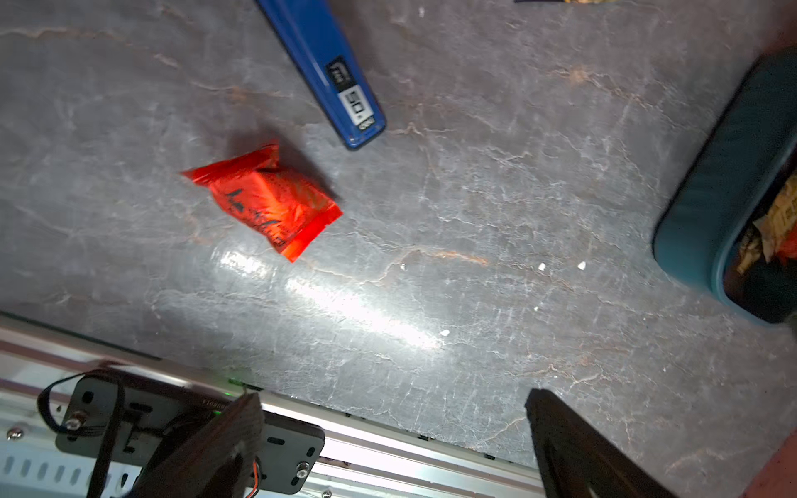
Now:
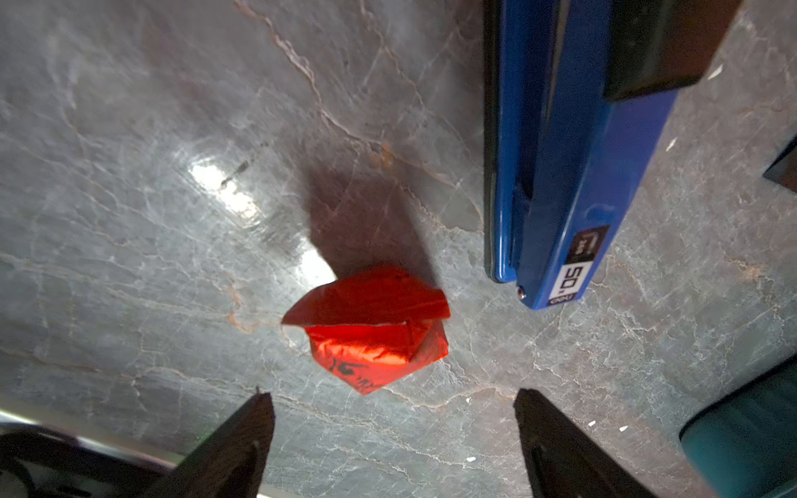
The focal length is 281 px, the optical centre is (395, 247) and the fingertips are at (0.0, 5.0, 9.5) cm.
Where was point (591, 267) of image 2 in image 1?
[362, 90]
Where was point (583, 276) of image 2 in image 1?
[365, 100]
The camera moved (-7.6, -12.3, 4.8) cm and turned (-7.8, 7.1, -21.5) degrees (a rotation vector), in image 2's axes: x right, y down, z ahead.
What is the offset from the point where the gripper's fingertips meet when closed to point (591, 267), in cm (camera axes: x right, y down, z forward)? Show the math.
Same point in image 1: (362, 90)
Lens distortion: small
Corrected for the turn = (362, 90) rotated by (7.8, -7.1, 21.5) degrees = (396, 26)
Parallax in y = 26 − 267 = -241 px
Pixels from centre = 26 − 247 = -221 px
Depth = (focal length × move down − pixels from centre × move ahead) ÷ parallax = (281 × (-12.3) − (-221) × 4.8) ÷ (-241) = (-3456.3 − (-1060.8)) ÷ (-241) = -2395.5 ÷ (-241) = 9.9 cm
Right of the camera = (x − centre x) × depth ÷ focal length = (591 − 395) × 9.9 ÷ 281 = 6.9 cm
Down from the camera = (y − centre y) × depth ÷ focal length = (267 − 247) × 9.9 ÷ 281 = 0.7 cm
Offset = (right, down, depth) − fingertips = (6.9, 0.7, 9.9) − (0.0, 5.0, 9.5) = (6.9, -4.3, 0.4) cm
If I closed now, would that point be between the fingertips? no
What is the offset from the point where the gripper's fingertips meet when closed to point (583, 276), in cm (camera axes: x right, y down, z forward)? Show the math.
Same point in image 1: (365, 100)
Lens distortion: small
Corrected for the turn = (365, 100) rotated by (7.8, -7.1, 21.5) degrees = (395, 39)
Parallax in y = 39 − 276 = -237 px
Pixels from centre = 39 − 247 = -208 px
Depth = (focal length × move down − pixels from centre × move ahead) ÷ parallax = (281 × (-12.3) − (-208) × 4.8) ÷ (-237) = (-3456.3 − (-998.4)) ÷ (-237) = -2457.9 ÷ (-237) = 10.4 cm
Right of the camera = (x − centre x) × depth ÷ focal length = (583 − 395) × 10.4 ÷ 281 = 7.0 cm
Down from the camera = (y − centre y) × depth ÷ focal length = (276 − 247) × 10.4 ÷ 281 = 1.1 cm
Offset = (right, down, depth) − fingertips = (7.0, 1.1, 10.4) − (0.0, 5.0, 9.5) = (7.0, -3.9, 0.9) cm
If I closed now, would that point be between the fingertips? no
